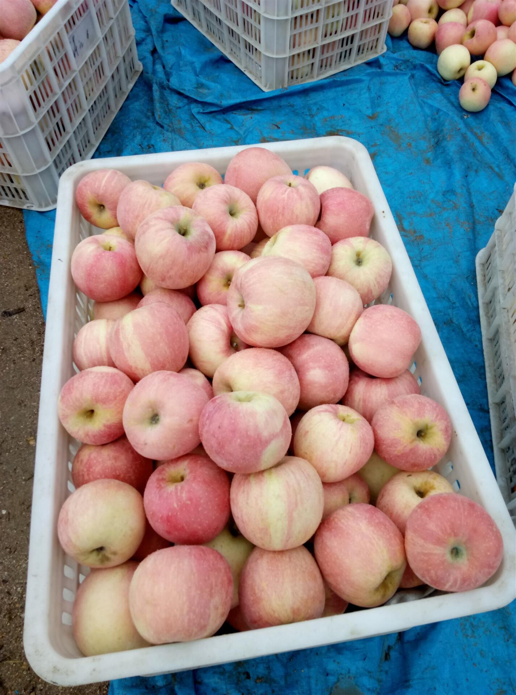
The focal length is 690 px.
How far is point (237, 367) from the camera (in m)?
0.628
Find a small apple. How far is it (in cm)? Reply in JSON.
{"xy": [452, 543], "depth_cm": 55.9}
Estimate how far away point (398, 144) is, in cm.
120.8
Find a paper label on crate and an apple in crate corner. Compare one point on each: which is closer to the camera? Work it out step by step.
Paper label on crate: pixel (83, 37), depth ~ 105.2 cm
Apple in crate corner: pixel (181, 594), depth ~ 53.3 cm
Depths: 53.3 < 105.2
Answer: apple in crate corner
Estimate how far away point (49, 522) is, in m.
0.599
